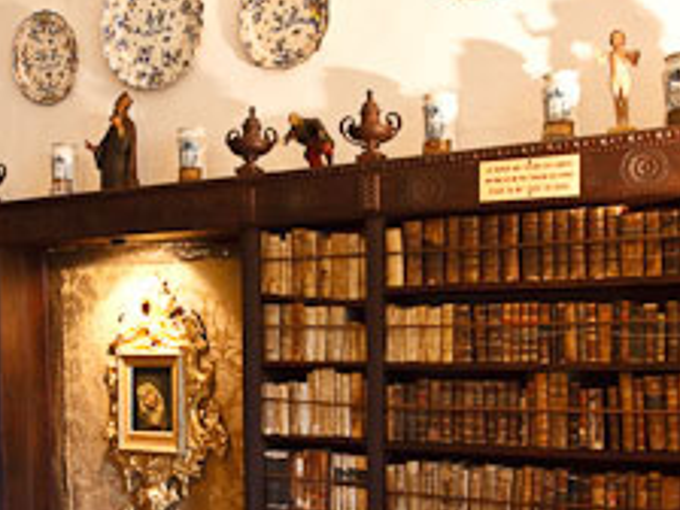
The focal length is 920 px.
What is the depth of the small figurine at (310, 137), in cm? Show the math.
Edges: (290, 114), (332, 164)
True size ~ 21.2 cm
Apparent size = sqrt((332 - 290)**2 + (164 - 114)**2) = 65 px
Distance = focal length * true size / apparent size = 920 * 21.2 / 65 = 300.1 cm
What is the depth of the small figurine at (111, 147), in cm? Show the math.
Edges: (123, 91), (129, 189)
True size ~ 36.6 cm
Apparent size = sqrt((129 - 123)**2 + (189 - 91)**2) = 98 px
Distance = focal length * true size / apparent size = 920 * 36.6 / 98 = 343.6 cm
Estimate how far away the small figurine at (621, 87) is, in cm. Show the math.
Edges: (620, 28), (620, 132)
True size ~ 29.2 cm
Apparent size = 132 - 28 = 104 px
Distance = focal length * true size / apparent size = 920 * 29.2 / 104 = 258.3 cm
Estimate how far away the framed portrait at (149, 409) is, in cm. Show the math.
Edges: (149, 352), (149, 454)
True size ~ 39.6 cm
Apparent size = 454 - 352 = 102 px
Distance = focal length * true size / apparent size = 920 * 39.6 / 102 = 357.2 cm
